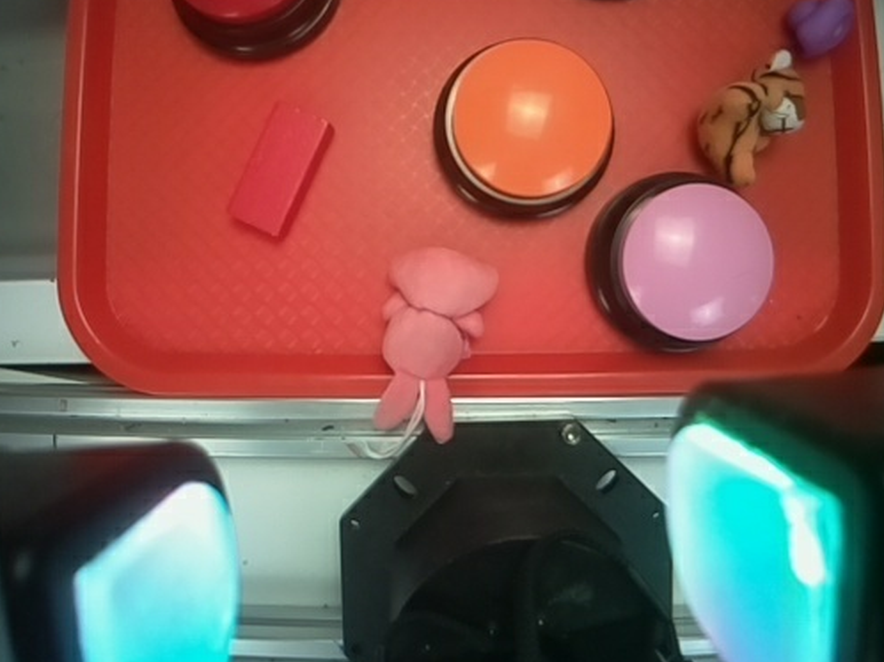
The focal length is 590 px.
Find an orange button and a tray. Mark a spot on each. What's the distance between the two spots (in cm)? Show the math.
Orange button: pixel (524, 123), depth ≈ 25.7 cm
Tray: pixel (130, 311), depth ≈ 28.4 cm
Gap across the image ≈ 20.9 cm
Depth gap = 28.4 − 25.7 = 2.7 cm
Total distance = √(gap across the image² + depth gap²) = √(20.9² + 2.7²) = 21.1 cm
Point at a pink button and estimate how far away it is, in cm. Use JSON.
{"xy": [693, 256], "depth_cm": 25.7}
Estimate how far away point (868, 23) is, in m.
0.279
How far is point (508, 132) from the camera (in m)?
0.257
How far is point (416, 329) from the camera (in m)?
0.260
